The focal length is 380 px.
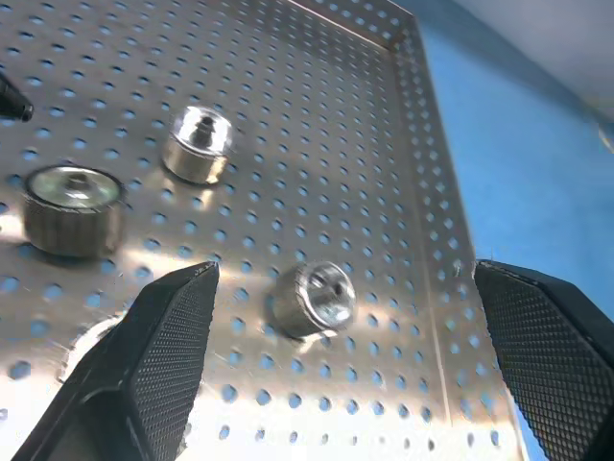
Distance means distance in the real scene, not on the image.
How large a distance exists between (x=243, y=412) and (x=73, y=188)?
126mm

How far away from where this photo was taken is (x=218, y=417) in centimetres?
17.2

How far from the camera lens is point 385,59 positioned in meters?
0.417

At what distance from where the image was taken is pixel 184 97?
0.257m

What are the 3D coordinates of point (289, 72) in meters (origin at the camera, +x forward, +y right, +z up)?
(0.327, -0.010, 0.136)

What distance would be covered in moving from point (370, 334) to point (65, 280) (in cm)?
16.7

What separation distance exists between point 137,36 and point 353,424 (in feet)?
0.943

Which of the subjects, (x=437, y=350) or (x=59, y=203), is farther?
(x=437, y=350)

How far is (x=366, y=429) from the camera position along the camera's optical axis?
204 millimetres

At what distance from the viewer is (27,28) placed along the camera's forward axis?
223 millimetres

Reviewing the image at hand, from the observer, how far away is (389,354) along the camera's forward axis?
0.233m

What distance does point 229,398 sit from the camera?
17.8cm

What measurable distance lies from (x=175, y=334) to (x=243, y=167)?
0.189 meters

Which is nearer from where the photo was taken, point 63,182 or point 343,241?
point 63,182

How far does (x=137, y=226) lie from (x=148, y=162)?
0.043 meters

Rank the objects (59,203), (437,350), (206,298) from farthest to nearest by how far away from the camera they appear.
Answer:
(437,350) → (59,203) → (206,298)

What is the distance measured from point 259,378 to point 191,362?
117mm

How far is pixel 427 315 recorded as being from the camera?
0.865ft

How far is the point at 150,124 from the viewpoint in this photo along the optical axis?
23.2 cm

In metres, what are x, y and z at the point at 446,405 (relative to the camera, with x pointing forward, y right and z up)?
(0.237, 0.092, -0.111)

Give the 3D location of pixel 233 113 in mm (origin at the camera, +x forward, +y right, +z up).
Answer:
(273, -48, 84)

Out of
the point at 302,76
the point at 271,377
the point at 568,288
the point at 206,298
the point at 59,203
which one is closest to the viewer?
the point at 568,288
